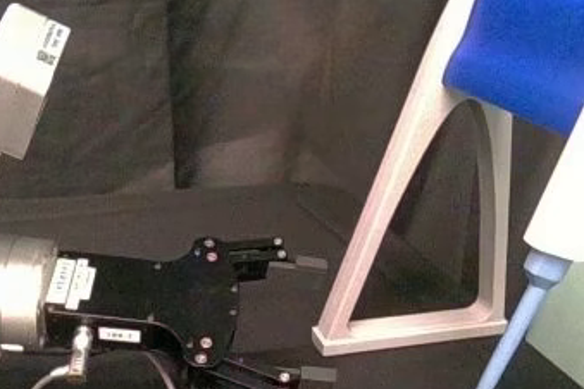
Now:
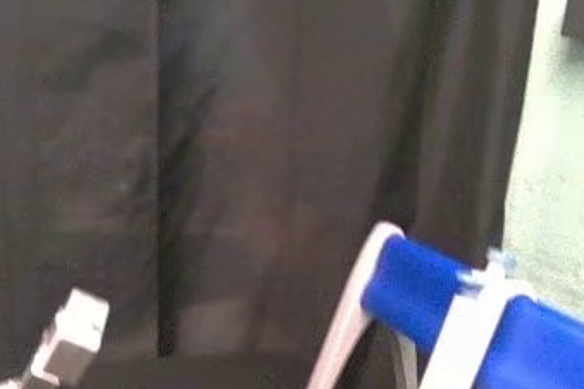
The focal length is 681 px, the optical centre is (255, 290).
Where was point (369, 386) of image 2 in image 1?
[425, 225]
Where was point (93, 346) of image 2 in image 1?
[40, 89]
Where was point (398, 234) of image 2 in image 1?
out of view
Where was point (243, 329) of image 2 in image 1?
[276, 157]
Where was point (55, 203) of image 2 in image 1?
out of view
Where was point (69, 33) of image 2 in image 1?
out of view
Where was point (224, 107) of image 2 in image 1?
out of view
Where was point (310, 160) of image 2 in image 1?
out of view
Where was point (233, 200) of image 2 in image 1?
out of view
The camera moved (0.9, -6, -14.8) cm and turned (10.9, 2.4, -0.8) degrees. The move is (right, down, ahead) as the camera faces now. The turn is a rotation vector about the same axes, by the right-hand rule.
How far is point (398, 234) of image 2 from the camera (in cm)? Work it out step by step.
Same point in image 1: out of view, so can't triangulate
Estimated depth ≈ 58.2 cm
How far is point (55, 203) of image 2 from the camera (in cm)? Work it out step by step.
Same point in image 1: out of view, so can't triangulate
Estimated depth ≈ 82.1 cm
